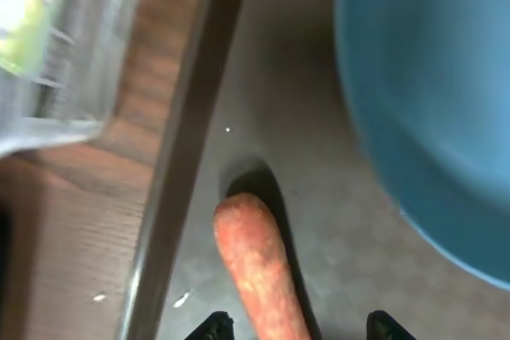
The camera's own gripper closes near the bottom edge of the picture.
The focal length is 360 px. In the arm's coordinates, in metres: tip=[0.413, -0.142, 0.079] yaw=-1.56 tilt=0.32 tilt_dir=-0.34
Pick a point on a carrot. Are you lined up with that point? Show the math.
Carrot: at (249, 242)
Spot straight below the gripper: (278, 263)
Error right in the image: about -0.011 m
Error up in the image: about 0.010 m
Image right, in the arm's axes = (cos(yaw), sin(yaw)) = (cos(-1.56), sin(-1.56)) = (0.011, -1.000)
Image up, in the arm's axes = (-sin(yaw), cos(yaw)) = (1.000, 0.011)
Move = error right * image right + error up * image up = -0.011 * (0.011, -1.000) + 0.010 * (1.000, 0.011) = (0.010, 0.011) m
Goal = tip + move = (0.413, -0.142) + (0.010, 0.011) = (0.423, -0.131) m
Length of the move = sqrt(0.010^2 + 0.011^2) = 0.015 m
Lined up (within 0.02 m)? 0.015 < 0.02, so yes
